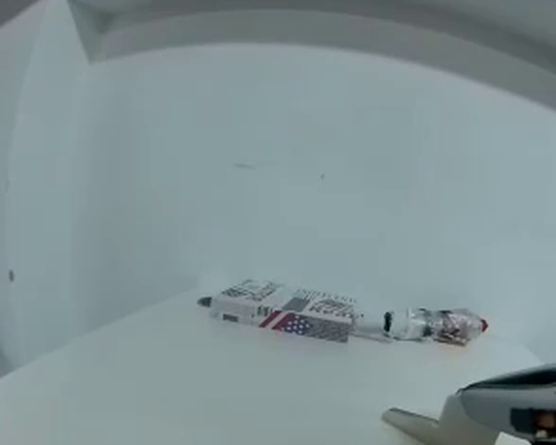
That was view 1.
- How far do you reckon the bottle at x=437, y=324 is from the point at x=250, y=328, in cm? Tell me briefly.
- Estimated: 35.3 cm.
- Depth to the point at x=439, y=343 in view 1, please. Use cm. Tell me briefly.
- 45.2 cm or so.
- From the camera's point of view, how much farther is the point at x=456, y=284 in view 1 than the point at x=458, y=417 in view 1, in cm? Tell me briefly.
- Depth difference is 35.7 cm.
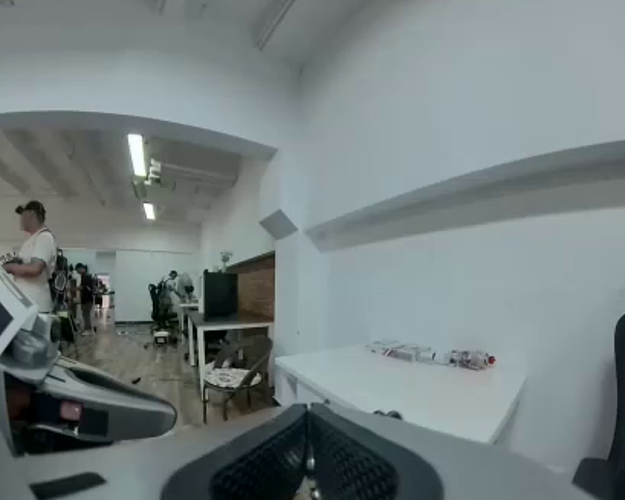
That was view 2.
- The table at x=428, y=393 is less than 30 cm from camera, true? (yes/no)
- no
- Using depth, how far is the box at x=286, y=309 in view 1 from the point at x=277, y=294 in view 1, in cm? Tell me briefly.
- Somewhere around 8.6 cm.
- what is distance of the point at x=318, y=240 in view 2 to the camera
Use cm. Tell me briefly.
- 176.1 cm from the camera.
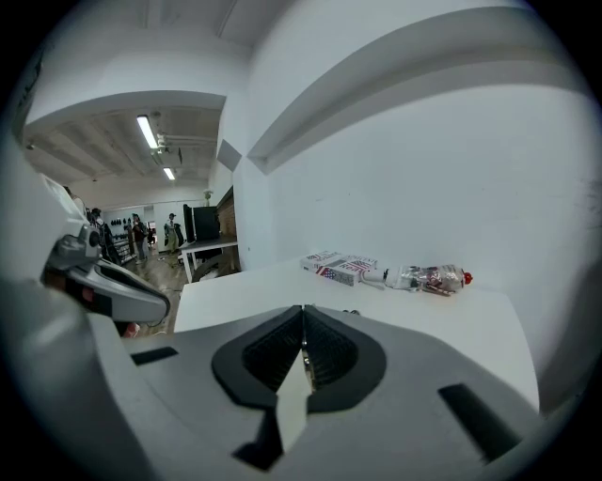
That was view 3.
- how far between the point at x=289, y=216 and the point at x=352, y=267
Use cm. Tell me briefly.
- 57.3 cm
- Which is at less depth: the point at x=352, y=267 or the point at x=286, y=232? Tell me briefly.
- The point at x=352, y=267, I think.
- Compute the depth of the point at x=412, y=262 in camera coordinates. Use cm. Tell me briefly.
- Roughly 38.4 cm.
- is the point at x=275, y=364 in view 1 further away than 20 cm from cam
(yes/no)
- yes
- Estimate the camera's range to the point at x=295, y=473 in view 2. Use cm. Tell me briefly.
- 6.8 cm from the camera.
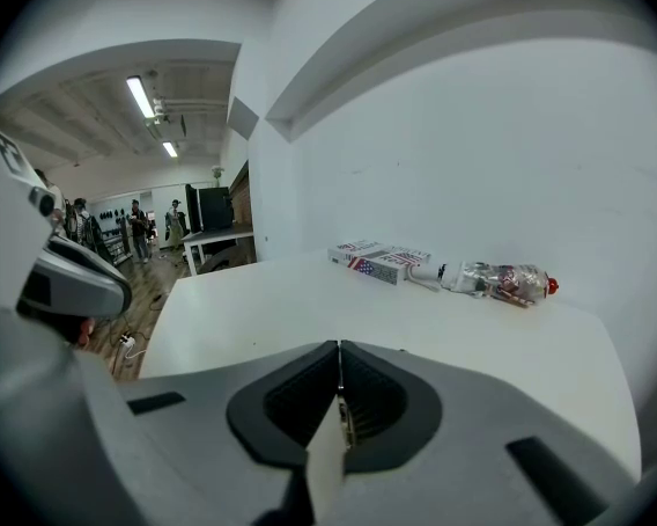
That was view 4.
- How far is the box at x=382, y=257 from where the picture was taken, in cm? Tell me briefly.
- Looks like 42.4 cm.
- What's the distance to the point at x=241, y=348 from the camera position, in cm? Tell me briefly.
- Maybe 20.3 cm.
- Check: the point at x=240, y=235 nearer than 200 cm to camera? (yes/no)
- yes
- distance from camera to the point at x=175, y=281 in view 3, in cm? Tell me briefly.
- Around 213.6 cm.
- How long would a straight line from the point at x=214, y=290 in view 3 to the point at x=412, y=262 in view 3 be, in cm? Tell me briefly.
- I'd say 64.1 cm.
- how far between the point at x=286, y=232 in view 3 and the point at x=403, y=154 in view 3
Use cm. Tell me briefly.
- Best guess: 78.0 cm.
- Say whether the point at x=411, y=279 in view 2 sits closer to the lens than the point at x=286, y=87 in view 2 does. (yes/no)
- yes
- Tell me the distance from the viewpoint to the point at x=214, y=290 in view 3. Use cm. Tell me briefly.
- About 39.7 cm.
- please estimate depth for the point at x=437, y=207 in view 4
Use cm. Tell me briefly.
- About 38.6 cm.
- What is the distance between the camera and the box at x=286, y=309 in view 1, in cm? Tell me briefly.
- 49.4 cm.
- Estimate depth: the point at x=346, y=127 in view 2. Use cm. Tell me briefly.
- Looks like 141.2 cm.
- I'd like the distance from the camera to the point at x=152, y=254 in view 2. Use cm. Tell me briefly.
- Roughly 509.8 cm from the viewpoint.
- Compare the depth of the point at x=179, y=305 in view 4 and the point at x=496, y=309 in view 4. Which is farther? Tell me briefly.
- The more distant is the point at x=179, y=305 in view 4.
